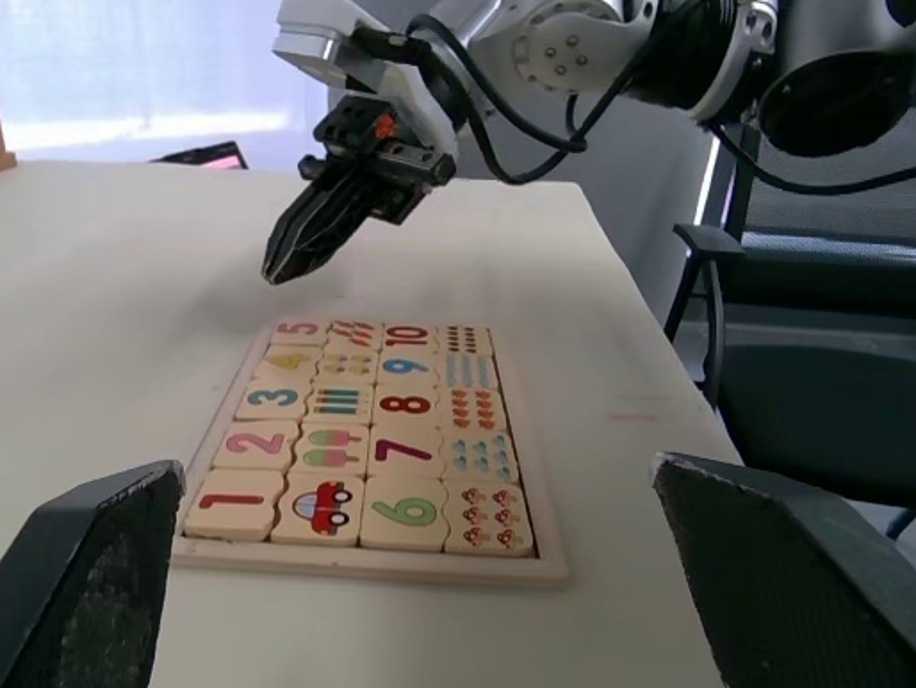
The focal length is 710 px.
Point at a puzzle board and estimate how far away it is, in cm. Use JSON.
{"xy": [368, 451], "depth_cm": 26.8}
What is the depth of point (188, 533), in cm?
22.8
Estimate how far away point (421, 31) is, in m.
0.357
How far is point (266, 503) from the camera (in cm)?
23.7
